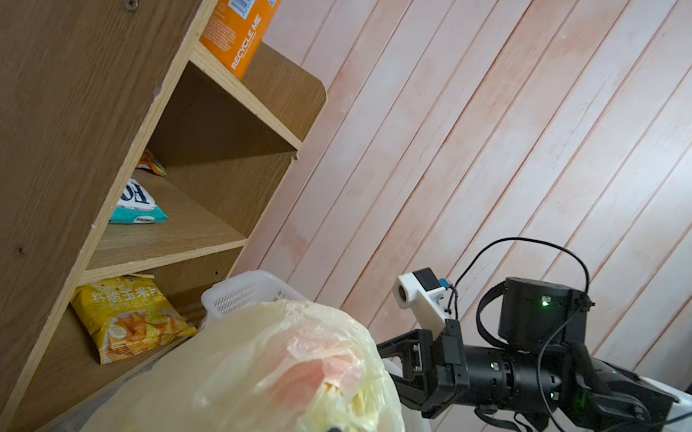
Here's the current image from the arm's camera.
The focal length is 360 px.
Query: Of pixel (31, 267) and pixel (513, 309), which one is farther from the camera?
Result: pixel (513, 309)
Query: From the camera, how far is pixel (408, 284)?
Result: 41.8 cm
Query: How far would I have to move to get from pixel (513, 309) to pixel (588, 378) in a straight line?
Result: 8.4 cm
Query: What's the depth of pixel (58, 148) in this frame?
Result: 20.3 cm
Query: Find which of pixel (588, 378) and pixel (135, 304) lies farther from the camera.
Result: pixel (135, 304)
